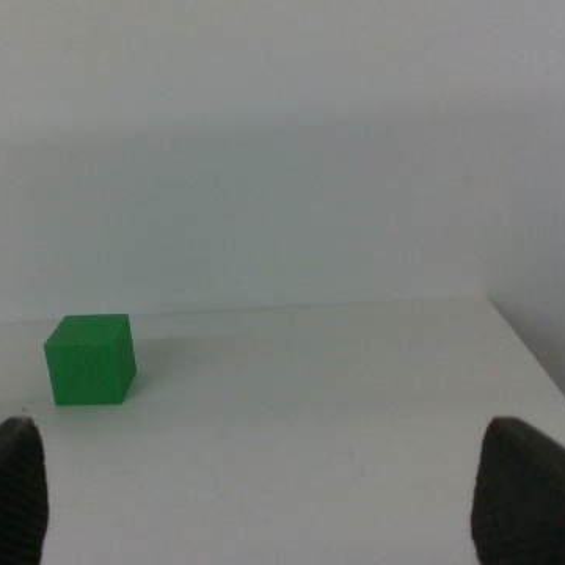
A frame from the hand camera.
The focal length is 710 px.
Which side edge, right or left, would the green cube located at (88, 346) leave the frame through if it took the longest horizontal path out?
Right.
Dragging the green cube located at (88, 346) to the right in the image: toward the centre or away from the centre?
Toward the centre.
